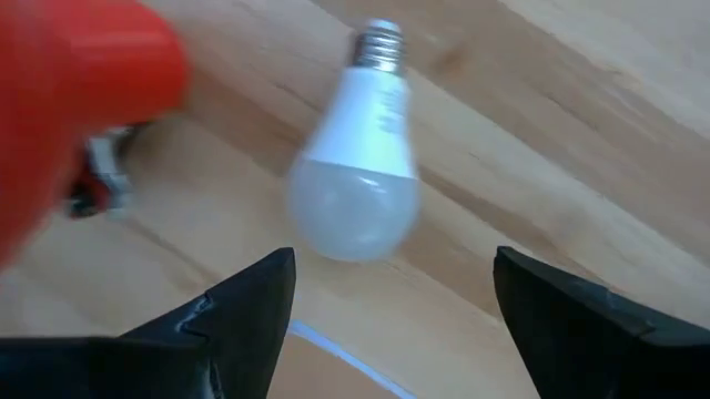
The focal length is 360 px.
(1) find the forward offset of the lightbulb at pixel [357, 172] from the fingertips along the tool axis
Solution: The lightbulb at pixel [357, 172]: 1.7 in.
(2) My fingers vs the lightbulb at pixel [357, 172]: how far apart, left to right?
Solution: Something like 0.5 in to the left.
